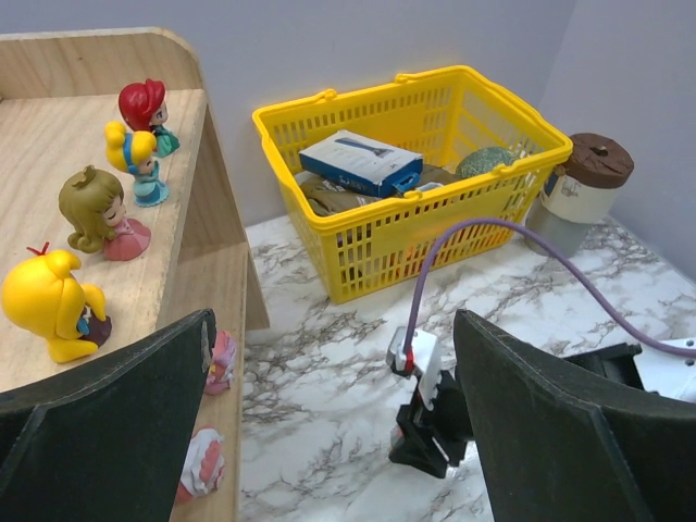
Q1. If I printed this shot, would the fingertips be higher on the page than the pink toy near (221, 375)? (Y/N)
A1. Y.

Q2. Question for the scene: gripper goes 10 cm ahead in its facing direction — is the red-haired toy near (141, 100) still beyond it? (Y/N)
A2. Y.

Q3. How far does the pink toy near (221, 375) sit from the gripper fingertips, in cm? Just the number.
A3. 29.6

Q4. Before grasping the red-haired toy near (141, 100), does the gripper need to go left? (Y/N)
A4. Y.

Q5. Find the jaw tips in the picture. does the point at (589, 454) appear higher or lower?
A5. Lower.

